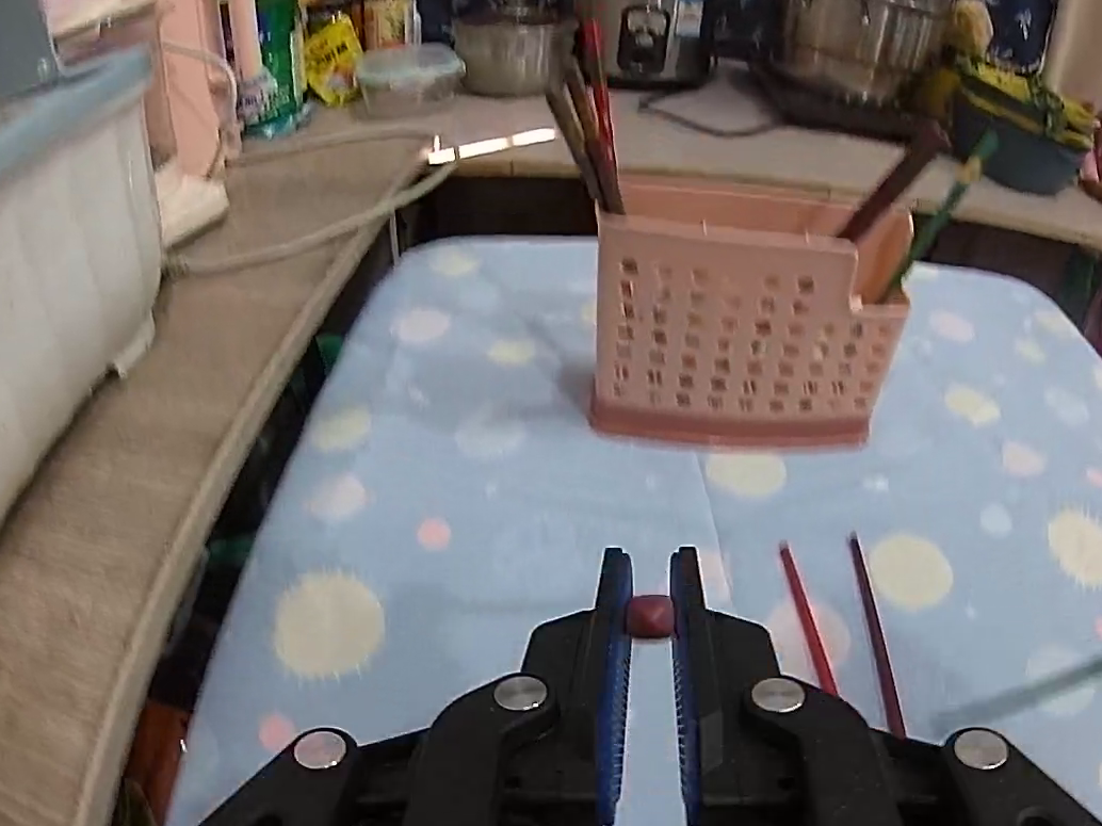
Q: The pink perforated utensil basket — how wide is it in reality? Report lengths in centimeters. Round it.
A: It's about 18 cm across.
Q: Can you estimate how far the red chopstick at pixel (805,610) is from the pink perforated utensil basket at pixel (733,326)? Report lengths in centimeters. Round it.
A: They're about 16 cm apart.
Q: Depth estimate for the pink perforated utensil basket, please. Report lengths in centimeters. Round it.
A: Looks like 36 cm.
